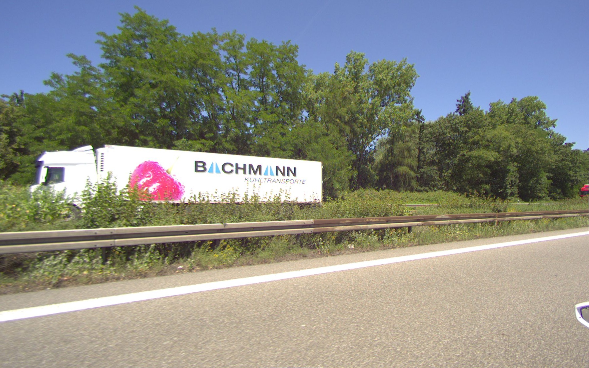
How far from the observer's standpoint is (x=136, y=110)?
25765 mm

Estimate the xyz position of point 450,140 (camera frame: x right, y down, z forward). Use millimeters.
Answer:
(29828, -8550, 58671)

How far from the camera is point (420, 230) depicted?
9.77 m

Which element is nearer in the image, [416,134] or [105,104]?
[105,104]

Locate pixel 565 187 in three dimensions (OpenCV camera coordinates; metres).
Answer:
(67.55, 0.22, 75.92)

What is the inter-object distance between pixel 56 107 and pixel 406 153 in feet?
176

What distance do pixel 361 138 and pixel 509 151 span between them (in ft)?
82.8

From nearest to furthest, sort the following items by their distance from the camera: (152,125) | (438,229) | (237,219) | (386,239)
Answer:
(237,219)
(386,239)
(438,229)
(152,125)

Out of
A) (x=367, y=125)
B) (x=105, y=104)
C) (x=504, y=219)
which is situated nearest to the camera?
(x=504, y=219)

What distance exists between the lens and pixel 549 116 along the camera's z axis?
78.0 metres

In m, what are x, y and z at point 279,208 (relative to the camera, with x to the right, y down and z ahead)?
(-0.45, 0.55, 7.58)

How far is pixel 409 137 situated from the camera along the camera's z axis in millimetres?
59855

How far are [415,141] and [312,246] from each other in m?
58.5

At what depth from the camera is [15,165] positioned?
1094cm

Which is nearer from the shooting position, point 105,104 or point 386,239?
point 386,239

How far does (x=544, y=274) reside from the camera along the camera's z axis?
547 cm

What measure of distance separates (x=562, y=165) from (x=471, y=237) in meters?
91.1

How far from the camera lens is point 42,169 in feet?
37.2

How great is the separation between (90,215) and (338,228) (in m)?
5.52

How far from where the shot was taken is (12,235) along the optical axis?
4366mm

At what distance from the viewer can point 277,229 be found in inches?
263

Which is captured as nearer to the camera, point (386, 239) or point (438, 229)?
point (386, 239)

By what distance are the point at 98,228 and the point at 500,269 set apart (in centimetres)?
759
